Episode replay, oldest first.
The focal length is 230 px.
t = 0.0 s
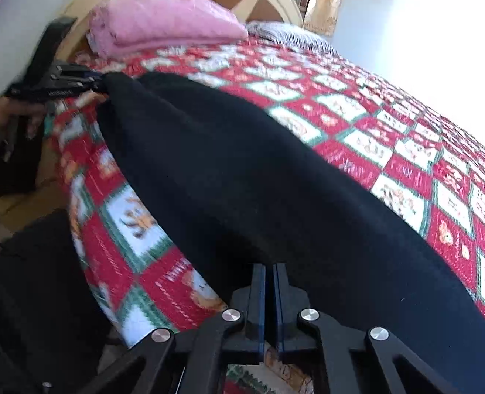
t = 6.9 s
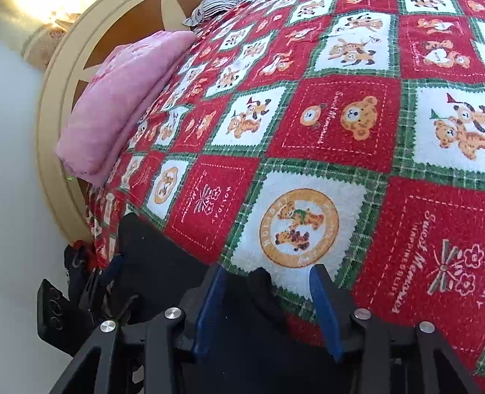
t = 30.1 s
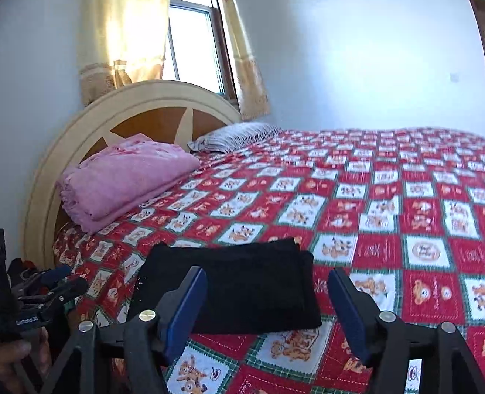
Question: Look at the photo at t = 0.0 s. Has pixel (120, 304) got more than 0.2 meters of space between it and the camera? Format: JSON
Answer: {"value": false}

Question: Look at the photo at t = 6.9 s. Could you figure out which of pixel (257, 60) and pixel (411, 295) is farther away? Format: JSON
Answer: {"value": "pixel (257, 60)"}

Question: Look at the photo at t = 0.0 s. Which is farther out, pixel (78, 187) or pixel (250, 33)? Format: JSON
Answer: {"value": "pixel (250, 33)"}

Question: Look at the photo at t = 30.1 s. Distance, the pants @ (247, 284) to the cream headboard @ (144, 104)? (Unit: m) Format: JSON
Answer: {"value_m": 1.218}

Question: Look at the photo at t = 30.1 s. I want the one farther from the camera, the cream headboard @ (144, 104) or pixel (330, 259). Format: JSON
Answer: {"value": "cream headboard @ (144, 104)"}

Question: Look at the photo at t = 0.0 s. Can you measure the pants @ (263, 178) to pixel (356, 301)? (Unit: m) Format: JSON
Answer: {"value_m": 0.116}

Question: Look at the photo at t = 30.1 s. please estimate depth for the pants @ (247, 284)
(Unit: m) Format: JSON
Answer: {"value_m": 0.296}

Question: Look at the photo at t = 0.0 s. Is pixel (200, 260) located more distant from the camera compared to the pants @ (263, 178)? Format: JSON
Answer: {"value": false}

